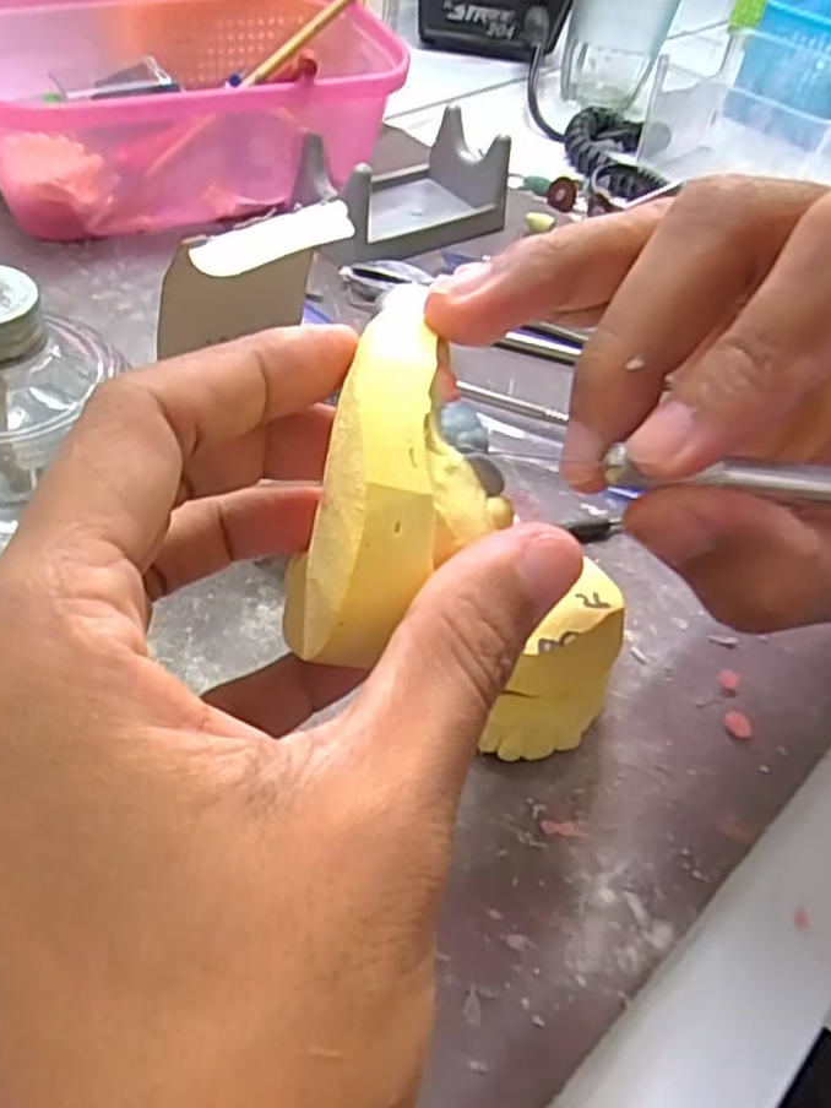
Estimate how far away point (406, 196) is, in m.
0.359
